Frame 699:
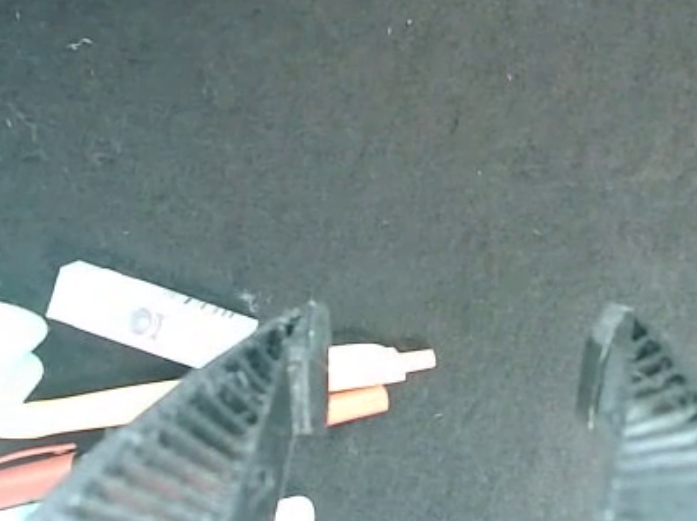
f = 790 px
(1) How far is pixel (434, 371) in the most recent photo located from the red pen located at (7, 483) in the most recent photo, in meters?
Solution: 0.142
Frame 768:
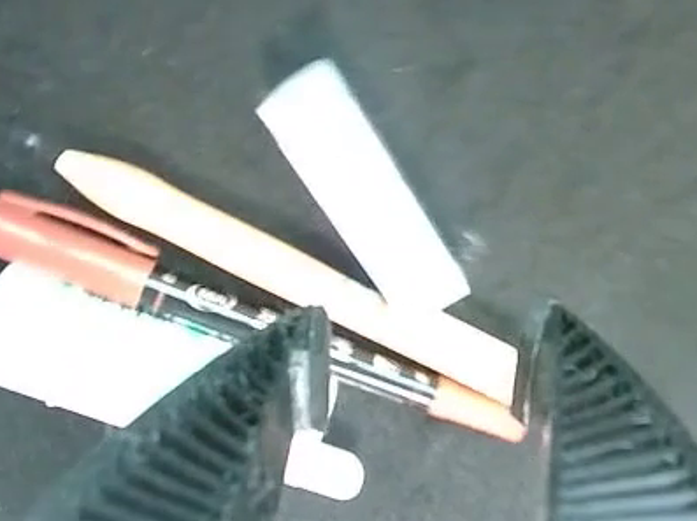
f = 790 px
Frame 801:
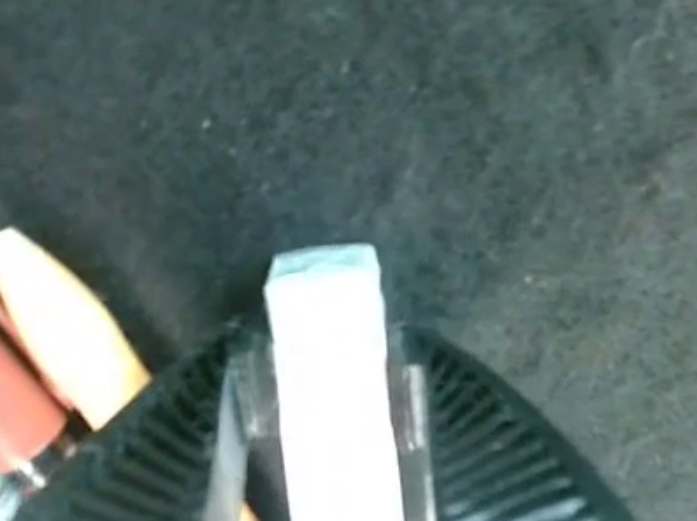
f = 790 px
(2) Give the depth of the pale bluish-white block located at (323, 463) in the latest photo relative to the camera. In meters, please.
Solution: 0.128
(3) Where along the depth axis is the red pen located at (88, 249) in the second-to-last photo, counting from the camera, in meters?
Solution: 0.185
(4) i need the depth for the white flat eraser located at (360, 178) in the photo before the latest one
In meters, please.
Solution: 0.186
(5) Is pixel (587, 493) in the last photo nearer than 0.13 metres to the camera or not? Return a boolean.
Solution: True
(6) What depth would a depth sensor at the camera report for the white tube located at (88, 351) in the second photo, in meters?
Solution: 0.187
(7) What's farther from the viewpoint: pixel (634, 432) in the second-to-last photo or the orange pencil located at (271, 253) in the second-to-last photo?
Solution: orange pencil located at (271, 253) in the second-to-last photo
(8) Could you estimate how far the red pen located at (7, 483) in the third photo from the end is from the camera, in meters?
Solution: 0.264
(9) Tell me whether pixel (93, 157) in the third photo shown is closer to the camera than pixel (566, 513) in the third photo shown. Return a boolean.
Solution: False
